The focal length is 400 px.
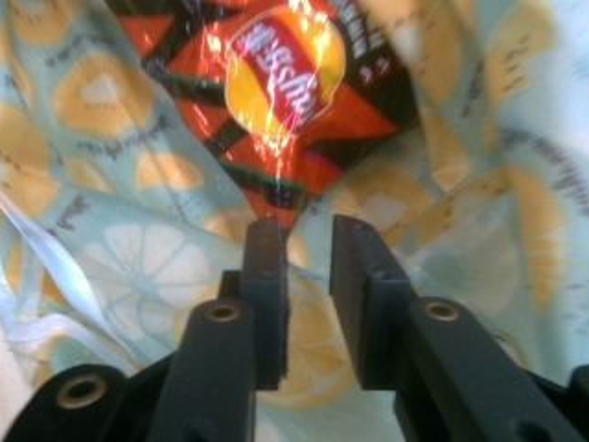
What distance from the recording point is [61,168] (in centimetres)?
16.1

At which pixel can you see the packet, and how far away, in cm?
(277,83), 13.8 cm

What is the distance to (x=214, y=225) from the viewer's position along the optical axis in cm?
16.8

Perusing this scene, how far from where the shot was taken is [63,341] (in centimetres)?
14.0

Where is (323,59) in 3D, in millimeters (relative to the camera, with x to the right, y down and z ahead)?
(10, -55, 138)

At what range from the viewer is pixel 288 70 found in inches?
5.42

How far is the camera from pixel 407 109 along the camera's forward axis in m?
0.156

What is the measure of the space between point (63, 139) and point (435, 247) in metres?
0.157

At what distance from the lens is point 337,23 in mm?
137

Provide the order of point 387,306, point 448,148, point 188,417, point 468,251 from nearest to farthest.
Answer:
point 188,417
point 387,306
point 468,251
point 448,148

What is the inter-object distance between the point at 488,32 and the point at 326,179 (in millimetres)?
69

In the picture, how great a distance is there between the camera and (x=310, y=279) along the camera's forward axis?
0.166m

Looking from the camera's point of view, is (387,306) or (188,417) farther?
(387,306)

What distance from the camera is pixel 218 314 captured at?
0.233 ft

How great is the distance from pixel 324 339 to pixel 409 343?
9.0cm

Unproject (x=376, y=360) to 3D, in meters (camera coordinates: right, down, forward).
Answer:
(0.016, 0.027, 0.078)

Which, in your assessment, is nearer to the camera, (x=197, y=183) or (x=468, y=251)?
(x=468, y=251)
